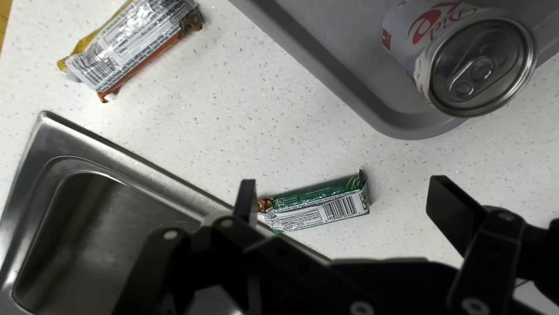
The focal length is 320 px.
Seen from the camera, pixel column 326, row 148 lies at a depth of 0.319 m.
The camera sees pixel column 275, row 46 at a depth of 0.266 m.
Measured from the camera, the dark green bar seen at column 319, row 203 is 0.329 m away.
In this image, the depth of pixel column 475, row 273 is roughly 0.079 m.
